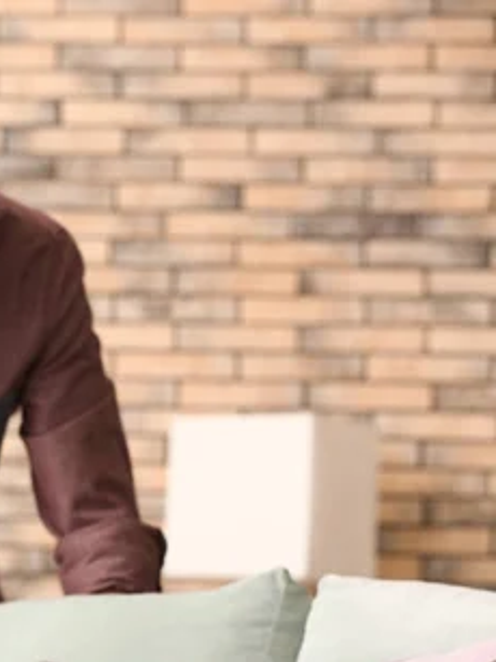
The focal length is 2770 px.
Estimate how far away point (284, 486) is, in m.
3.367
